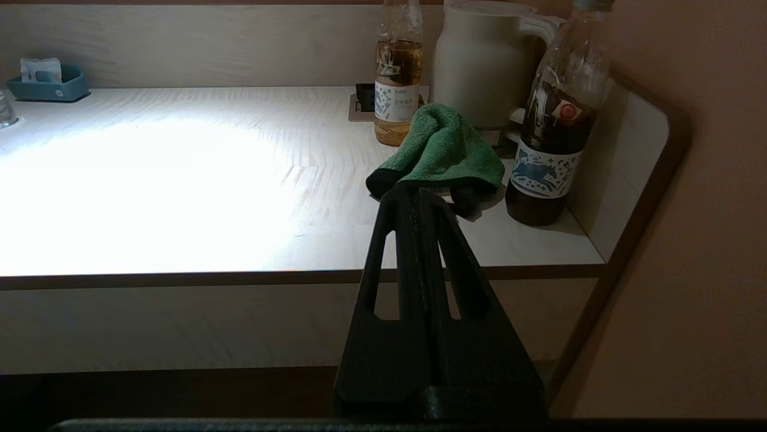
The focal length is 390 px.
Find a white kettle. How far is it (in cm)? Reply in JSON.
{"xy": [486, 59], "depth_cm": 47.4}
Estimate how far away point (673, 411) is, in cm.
34.5
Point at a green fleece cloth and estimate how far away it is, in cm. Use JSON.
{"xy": [446, 158], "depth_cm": 43.8}
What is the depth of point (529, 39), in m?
0.465
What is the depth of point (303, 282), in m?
0.382
